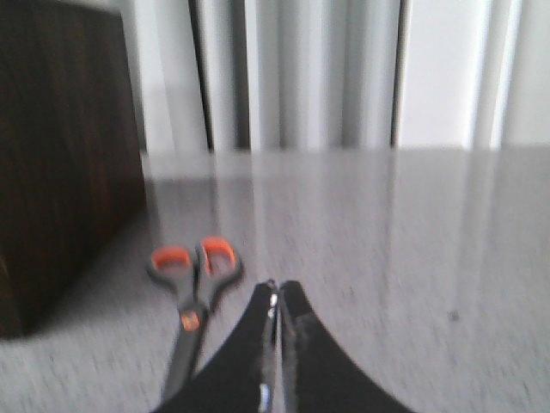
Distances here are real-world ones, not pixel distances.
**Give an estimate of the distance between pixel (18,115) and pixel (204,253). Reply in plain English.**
The distance of pixel (18,115) from pixel (204,253) is about 174 millimetres.

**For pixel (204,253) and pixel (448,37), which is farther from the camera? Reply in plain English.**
Of pixel (204,253) and pixel (448,37), the one sitting further away is pixel (448,37).

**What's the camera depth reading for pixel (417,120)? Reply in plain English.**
The camera is separated from pixel (417,120) by 754 millimetres.

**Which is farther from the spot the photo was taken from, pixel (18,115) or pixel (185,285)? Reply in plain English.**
Of pixel (18,115) and pixel (185,285), the one with the larger depth is pixel (185,285).

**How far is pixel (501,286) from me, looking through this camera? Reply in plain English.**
The camera's distance to pixel (501,286) comes out to 329 millimetres.

